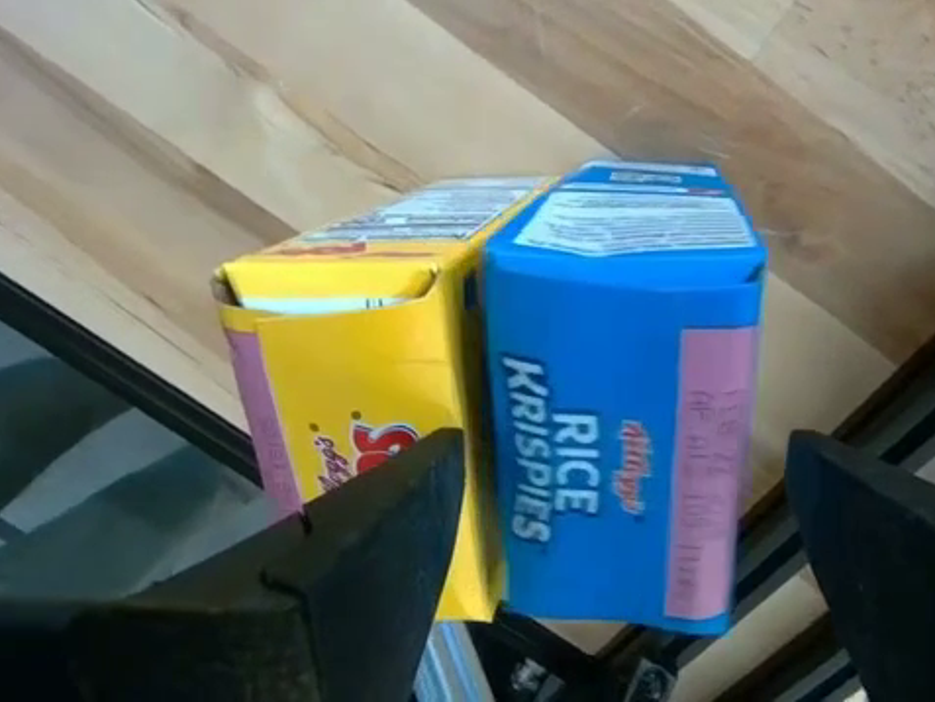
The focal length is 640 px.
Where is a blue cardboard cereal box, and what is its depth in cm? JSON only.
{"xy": [624, 267], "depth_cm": 9.5}
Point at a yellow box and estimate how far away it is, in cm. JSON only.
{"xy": [349, 312], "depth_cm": 10.1}
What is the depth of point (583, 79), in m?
0.200
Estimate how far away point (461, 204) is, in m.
0.160
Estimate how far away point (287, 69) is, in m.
0.212
